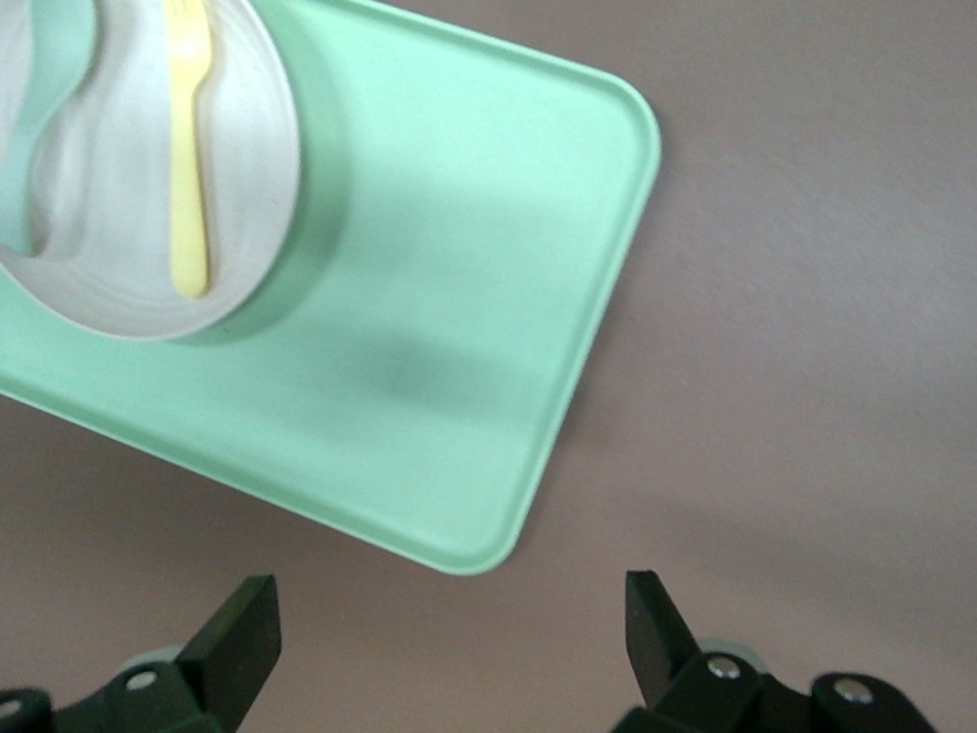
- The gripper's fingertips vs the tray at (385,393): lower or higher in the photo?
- lower
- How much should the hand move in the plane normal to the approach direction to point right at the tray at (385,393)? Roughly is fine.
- left 0.05 meters / up 0.03 meters
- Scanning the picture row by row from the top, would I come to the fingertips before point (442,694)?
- yes
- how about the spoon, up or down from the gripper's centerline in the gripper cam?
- up
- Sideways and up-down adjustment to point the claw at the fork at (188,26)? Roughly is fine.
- left 0.13 meters / up 0.21 meters
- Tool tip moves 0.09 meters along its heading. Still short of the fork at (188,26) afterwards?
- yes
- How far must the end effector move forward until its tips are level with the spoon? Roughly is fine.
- 0.15 meters
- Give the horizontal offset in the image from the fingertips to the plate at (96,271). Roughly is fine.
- left 0.21 meters
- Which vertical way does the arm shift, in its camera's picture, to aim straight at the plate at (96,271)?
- up
